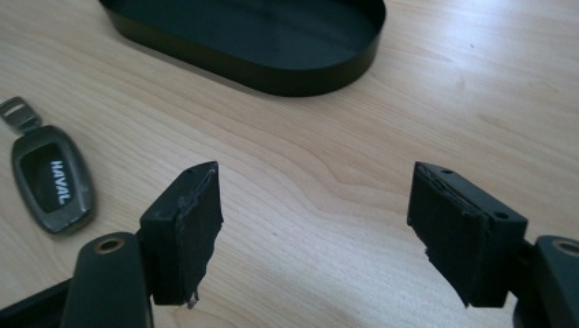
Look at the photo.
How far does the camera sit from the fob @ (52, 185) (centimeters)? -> About 19.4 cm.
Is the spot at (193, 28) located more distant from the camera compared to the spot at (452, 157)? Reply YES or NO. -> YES
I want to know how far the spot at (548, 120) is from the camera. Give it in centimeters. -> Around 22.7 cm.
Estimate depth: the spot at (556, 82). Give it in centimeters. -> Roughly 24.7 cm.
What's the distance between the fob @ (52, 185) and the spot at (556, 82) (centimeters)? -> 39.2 cm
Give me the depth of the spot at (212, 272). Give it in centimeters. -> It's roughly 17.7 cm from the lens.
